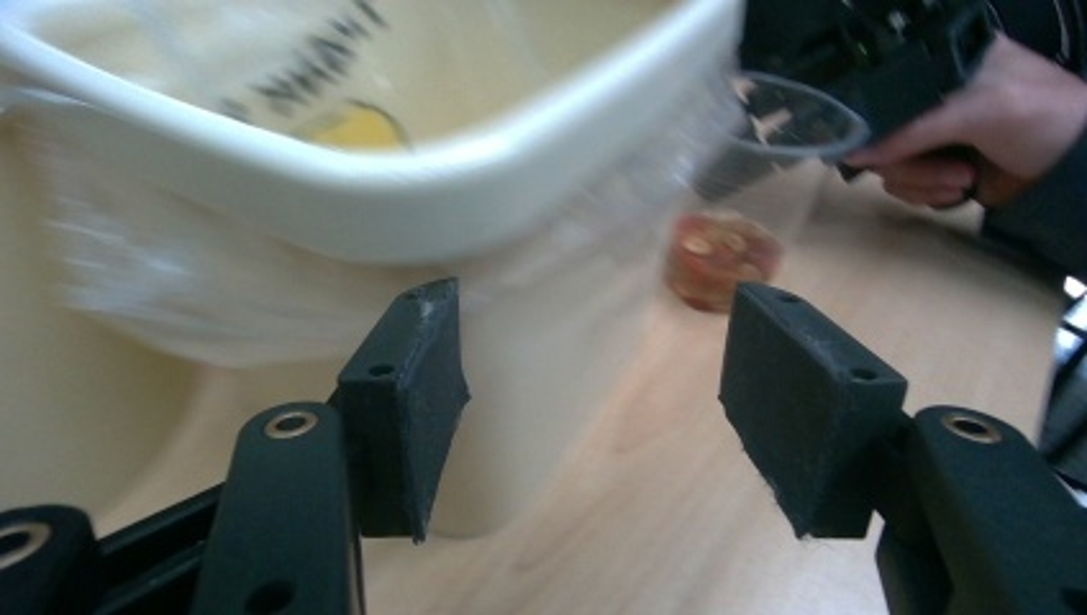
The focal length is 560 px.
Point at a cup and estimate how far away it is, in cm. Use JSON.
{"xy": [724, 244], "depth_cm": 27.2}
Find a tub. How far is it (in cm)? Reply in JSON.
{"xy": [388, 167], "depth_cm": 8.7}
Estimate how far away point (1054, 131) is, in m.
0.24
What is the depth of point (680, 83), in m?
0.14
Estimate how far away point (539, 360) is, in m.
0.15
